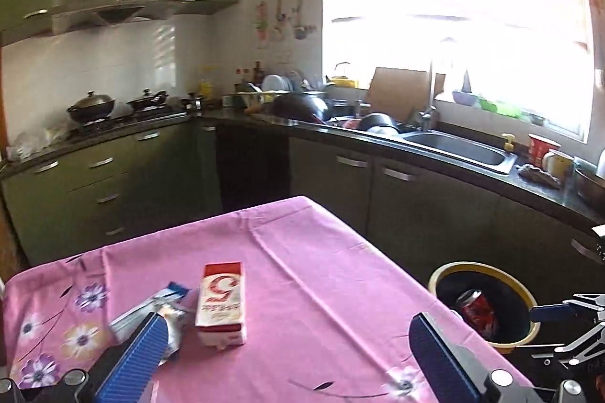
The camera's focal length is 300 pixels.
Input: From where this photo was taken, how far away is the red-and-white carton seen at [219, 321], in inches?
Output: 11.8 in
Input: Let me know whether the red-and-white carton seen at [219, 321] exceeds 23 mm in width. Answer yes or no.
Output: yes
